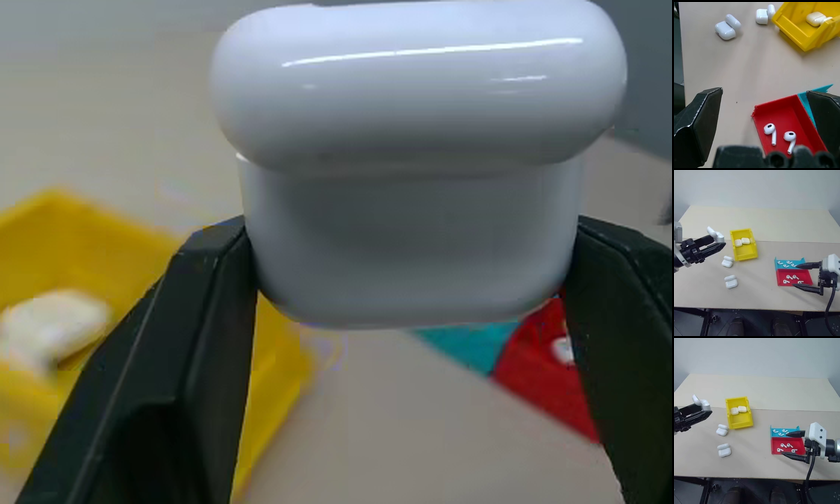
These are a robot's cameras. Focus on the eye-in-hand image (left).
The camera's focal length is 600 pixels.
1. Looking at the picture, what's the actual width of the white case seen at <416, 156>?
approx. 4.5 cm
